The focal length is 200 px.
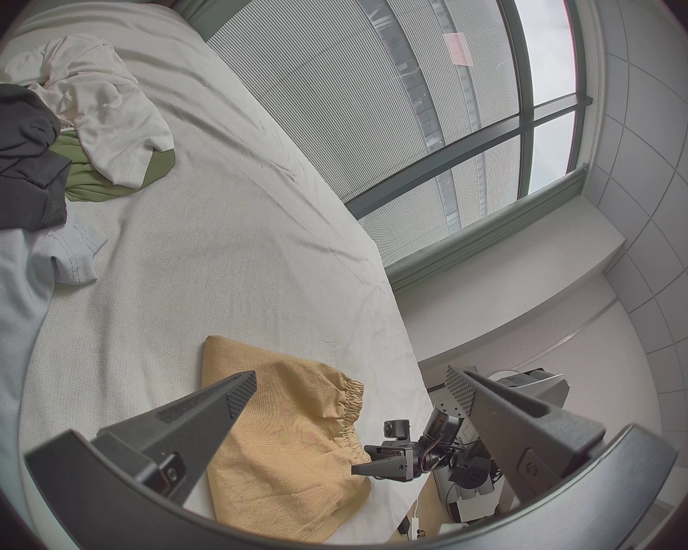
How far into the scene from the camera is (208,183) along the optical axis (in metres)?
0.286

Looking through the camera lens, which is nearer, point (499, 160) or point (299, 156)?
point (299, 156)

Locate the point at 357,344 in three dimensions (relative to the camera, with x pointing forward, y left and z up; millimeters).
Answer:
(510, -34, -180)

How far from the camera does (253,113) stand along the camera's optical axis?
580 mm

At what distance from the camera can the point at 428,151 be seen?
1211 millimetres

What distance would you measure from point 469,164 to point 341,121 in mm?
969

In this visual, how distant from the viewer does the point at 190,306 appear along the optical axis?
7.70 inches

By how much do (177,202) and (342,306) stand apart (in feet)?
1.424

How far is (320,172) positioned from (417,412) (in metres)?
1.370

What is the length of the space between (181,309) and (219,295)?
56mm

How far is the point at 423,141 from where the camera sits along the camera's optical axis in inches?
45.12

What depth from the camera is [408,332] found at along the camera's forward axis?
1.965 metres

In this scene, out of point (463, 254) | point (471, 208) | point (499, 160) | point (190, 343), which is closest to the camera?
point (190, 343)

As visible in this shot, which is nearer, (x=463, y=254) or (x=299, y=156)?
(x=299, y=156)

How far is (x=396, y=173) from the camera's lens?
4.321 ft

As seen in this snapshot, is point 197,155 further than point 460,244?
No

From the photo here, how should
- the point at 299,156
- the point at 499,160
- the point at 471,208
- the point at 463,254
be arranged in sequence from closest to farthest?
the point at 299,156 < the point at 499,160 < the point at 471,208 < the point at 463,254

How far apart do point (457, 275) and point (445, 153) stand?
1188mm

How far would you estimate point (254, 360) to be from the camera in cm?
21.0

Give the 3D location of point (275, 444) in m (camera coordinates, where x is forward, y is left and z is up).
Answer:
(0.176, 0.074, -0.183)

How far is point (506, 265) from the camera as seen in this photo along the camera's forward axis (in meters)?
1.675

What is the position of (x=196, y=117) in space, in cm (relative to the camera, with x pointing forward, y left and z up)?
(28.9, 30.2, 31.7)

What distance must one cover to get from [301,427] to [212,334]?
0.155 meters
